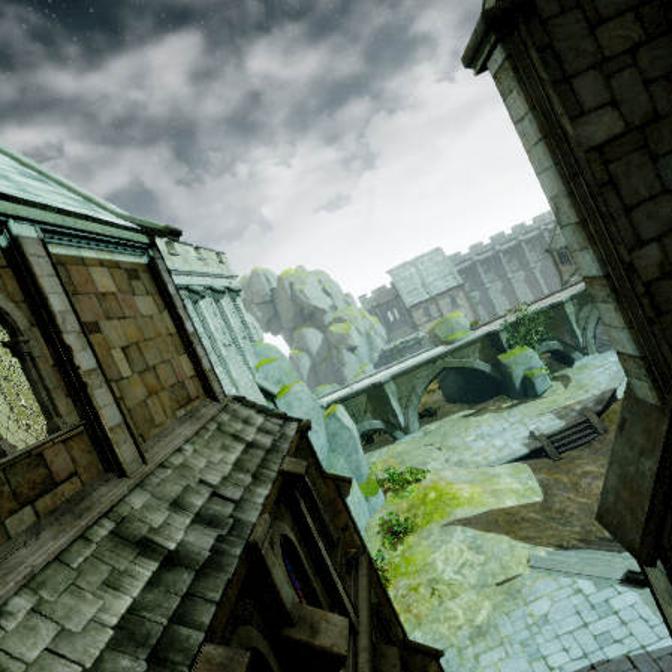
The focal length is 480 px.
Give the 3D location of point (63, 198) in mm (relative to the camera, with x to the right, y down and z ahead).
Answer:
(-5202, -2655, 9103)

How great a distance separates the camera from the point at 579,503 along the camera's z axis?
21.7m

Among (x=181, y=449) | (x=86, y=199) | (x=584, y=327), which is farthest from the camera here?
(x=584, y=327)

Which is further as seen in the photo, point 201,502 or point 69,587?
point 201,502

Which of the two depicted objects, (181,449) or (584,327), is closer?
(181,449)

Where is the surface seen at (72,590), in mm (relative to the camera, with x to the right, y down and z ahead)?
(-2460, 2360, 4747)

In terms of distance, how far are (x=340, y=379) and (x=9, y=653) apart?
207ft

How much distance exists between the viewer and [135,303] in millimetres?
9393

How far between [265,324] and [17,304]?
67.4 m

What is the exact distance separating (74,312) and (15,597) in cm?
388

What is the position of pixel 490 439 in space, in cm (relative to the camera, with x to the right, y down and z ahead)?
(957, 630, 3003)

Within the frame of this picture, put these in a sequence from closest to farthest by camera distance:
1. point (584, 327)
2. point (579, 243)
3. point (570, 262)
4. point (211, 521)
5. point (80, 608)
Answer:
point (80, 608) < point (579, 243) < point (211, 521) < point (584, 327) < point (570, 262)

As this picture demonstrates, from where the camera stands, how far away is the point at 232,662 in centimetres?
471

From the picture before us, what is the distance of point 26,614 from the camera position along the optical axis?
14.1ft

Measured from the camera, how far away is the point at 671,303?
216 inches

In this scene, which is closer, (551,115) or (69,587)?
(69,587)

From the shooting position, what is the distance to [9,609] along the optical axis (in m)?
4.25

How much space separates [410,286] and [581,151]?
6432 centimetres

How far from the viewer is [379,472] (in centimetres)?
3261

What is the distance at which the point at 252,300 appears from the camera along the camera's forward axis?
73.5 metres

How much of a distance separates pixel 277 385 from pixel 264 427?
14443 mm

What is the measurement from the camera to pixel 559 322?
35.2 m

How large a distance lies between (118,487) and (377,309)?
6678cm
